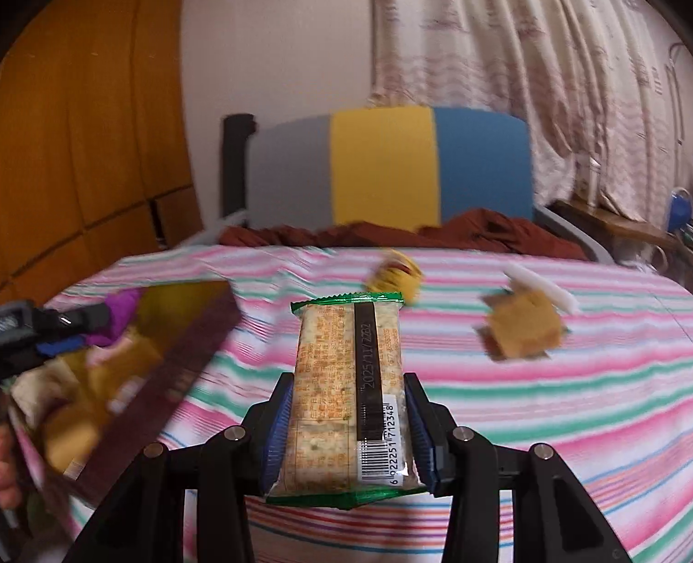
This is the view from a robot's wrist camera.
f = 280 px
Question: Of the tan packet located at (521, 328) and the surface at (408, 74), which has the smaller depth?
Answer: The tan packet located at (521, 328).

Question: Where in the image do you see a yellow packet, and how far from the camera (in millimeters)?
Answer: (395, 275), 303 millimeters

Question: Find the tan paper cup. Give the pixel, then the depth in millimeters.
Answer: I can't spot any tan paper cup.

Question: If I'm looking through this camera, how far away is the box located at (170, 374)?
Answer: About 187 millimeters.

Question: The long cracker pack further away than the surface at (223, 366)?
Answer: No.

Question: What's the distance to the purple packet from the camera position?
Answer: About 143 millimeters.

